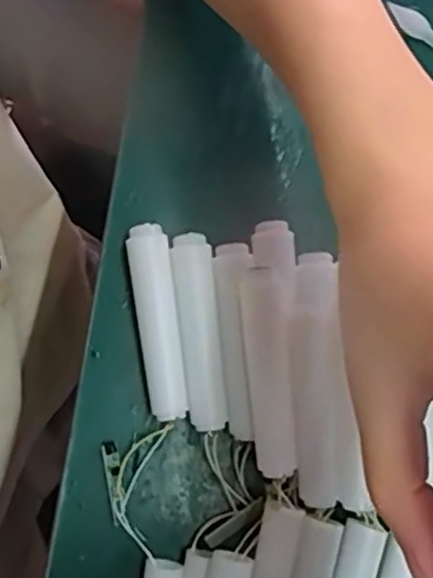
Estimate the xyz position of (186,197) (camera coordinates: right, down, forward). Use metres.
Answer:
(-0.015, -0.045, 0.348)

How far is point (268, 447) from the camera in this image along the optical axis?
31.4cm

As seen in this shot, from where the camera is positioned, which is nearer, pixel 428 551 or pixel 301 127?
pixel 428 551

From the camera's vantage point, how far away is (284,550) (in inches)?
12.00

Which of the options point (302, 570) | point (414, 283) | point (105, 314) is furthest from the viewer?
point (105, 314)

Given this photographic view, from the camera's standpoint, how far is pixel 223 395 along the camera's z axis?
12.81 inches

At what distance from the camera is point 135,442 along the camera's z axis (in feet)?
1.078

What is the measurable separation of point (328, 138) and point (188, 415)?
0.149 metres

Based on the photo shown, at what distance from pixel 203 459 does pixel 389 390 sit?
15.1 centimetres

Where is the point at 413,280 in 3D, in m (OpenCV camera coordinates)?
(0.051, -0.002, 0.191)

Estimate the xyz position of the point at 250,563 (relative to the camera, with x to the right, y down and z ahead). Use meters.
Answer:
(0.014, 0.116, 0.305)

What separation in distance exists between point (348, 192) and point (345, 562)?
0.550 ft

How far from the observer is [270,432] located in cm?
31.5

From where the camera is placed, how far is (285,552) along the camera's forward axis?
0.305 metres

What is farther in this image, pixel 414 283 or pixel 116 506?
pixel 116 506

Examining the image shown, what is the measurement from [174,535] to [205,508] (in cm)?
1.9

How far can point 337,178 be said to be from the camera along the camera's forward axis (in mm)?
229

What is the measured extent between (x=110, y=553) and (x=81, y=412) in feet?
0.210

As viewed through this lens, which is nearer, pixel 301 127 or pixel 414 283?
pixel 414 283

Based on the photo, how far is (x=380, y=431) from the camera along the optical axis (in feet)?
0.663

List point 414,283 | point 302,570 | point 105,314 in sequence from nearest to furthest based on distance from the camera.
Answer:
point 414,283, point 302,570, point 105,314

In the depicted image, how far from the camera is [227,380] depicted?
327 millimetres

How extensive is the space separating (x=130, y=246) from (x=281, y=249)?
0.072 m
